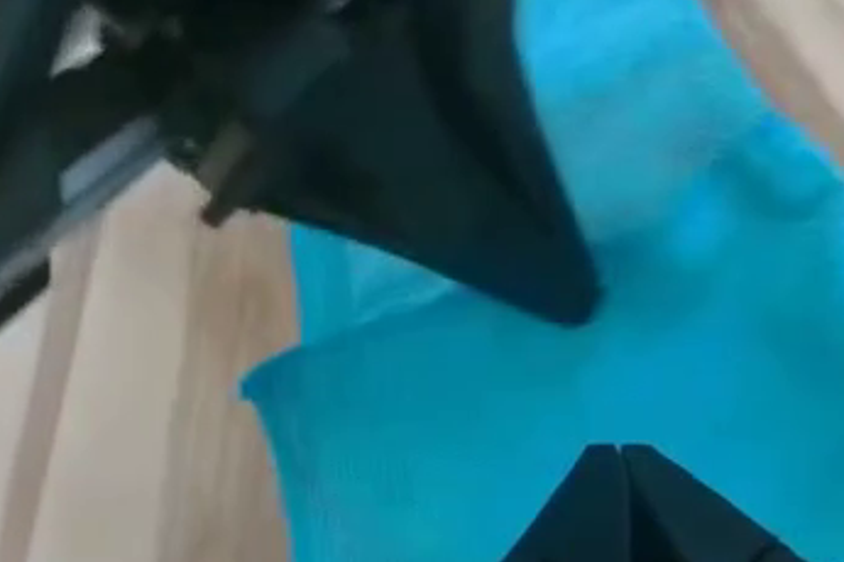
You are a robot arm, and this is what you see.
How much do the fingers need to go left or right to get in line with the blue towel at x=757, y=360? Answer: right by 4 centimetres
I need the approach-axis distance from the fingertips to the blue towel at x=757, y=360. Answer: 7 centimetres
